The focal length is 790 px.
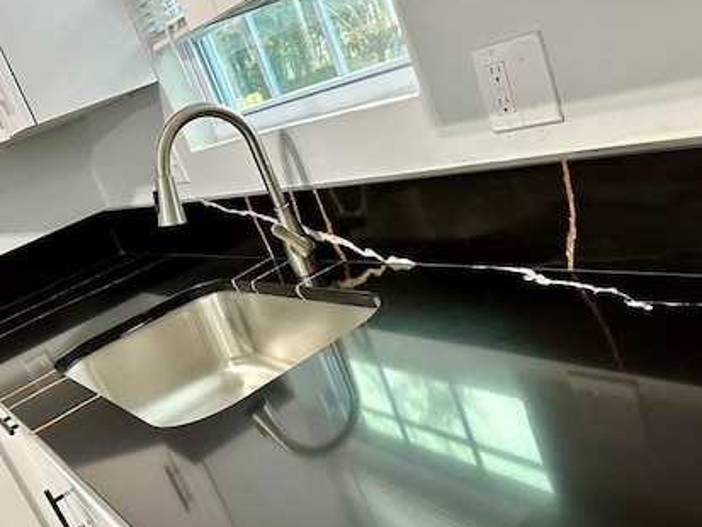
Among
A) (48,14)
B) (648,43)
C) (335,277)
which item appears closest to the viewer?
(648,43)

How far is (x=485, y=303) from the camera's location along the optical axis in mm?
1158

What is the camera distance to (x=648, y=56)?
95cm

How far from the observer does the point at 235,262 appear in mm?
1955

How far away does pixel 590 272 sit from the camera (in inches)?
43.8

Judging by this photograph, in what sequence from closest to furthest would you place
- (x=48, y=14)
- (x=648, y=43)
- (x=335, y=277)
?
(x=648, y=43)
(x=335, y=277)
(x=48, y=14)

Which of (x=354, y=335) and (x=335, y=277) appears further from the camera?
(x=335, y=277)

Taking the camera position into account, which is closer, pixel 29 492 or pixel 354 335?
pixel 354 335

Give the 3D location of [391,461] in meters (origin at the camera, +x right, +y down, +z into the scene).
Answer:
(0.04, 0.21, 0.82)

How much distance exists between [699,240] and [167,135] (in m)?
0.90

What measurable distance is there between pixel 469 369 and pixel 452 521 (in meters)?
0.31

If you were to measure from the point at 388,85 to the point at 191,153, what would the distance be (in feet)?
2.41

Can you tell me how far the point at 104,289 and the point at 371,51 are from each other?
1.10 m

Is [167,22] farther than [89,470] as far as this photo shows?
Yes

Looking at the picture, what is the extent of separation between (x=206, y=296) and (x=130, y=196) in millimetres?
789

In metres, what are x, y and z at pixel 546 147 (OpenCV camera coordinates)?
(0.27, -0.16, 1.10)

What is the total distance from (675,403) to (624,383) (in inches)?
2.8

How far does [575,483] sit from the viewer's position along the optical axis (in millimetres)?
685

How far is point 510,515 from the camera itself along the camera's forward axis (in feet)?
2.18

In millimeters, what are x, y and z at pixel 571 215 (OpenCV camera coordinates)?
(305, -66, 1093)

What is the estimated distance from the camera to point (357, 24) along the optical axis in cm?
161

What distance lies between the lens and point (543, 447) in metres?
0.76

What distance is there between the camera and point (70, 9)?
6.05 feet
